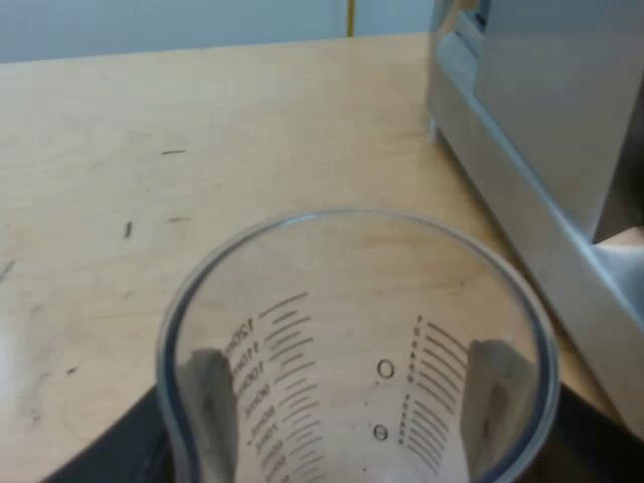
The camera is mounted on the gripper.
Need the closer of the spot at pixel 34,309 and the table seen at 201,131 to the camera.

the spot at pixel 34,309

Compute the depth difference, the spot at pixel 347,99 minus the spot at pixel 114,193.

about 3.1 in

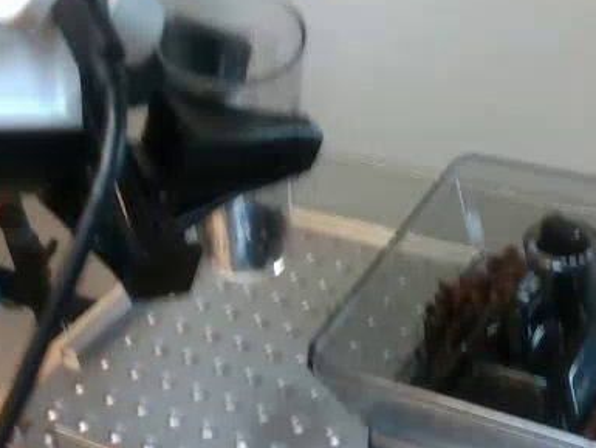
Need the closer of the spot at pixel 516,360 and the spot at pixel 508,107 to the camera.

the spot at pixel 516,360

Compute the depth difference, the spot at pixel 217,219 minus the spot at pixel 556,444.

about 2.8 in

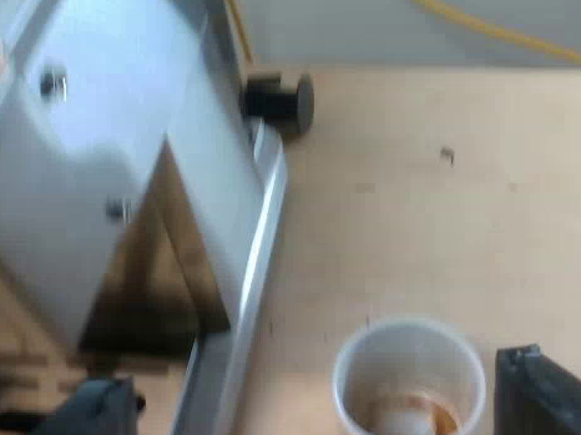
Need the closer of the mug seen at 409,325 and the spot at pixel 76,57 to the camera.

the spot at pixel 76,57

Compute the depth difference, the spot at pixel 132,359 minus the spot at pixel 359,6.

about -28.4 in

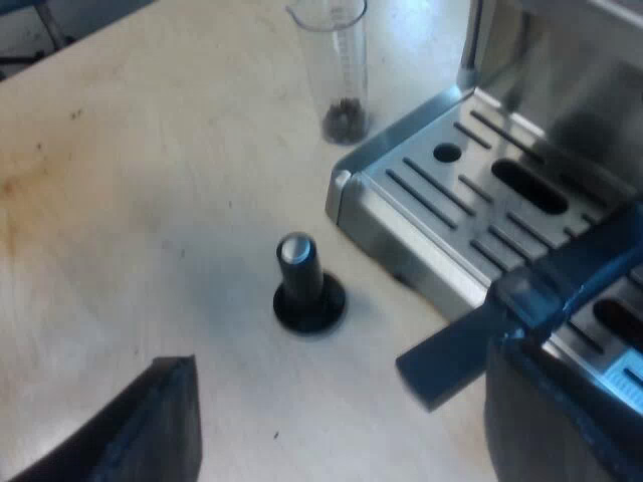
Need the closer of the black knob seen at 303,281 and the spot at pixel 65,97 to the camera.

the black knob seen at 303,281

